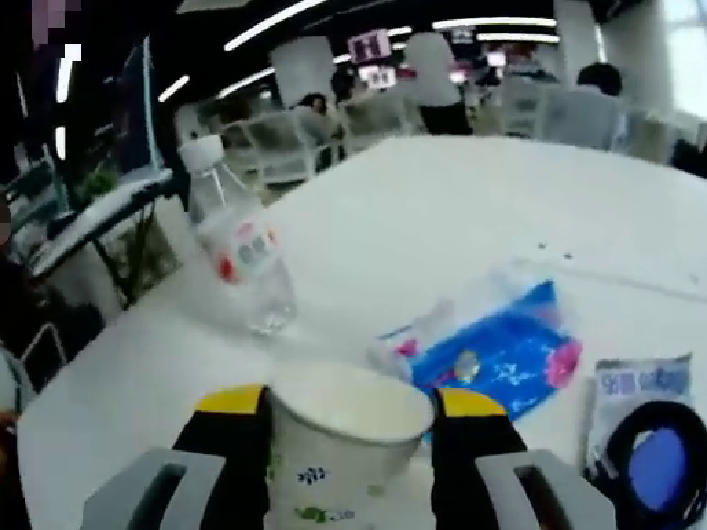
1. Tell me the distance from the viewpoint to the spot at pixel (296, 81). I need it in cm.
499.6 cm
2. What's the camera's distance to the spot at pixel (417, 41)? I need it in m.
1.898 m
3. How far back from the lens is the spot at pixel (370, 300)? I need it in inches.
10.6 in
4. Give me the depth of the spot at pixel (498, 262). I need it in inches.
10.8 in
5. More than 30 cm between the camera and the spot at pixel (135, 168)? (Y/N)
Y
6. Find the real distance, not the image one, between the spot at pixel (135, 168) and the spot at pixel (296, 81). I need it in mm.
5851 mm
